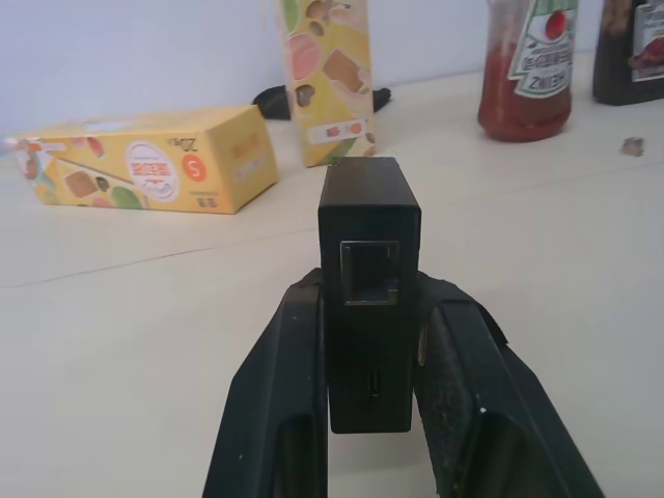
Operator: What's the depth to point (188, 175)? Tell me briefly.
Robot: Maybe 27.5 centimetres.
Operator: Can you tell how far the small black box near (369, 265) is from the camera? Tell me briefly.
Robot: Around 7.9 centimetres.
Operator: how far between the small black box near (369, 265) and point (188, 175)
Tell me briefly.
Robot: Roughly 22.8 centimetres.
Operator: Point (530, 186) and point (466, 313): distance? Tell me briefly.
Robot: roughly 21.4 centimetres
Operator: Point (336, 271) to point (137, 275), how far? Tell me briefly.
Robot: Roughly 18.8 centimetres in a straight line.
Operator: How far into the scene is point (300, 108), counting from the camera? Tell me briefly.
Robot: About 31.1 centimetres from the camera.
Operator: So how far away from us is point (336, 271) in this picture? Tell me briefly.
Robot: It's 8.0 centimetres away.
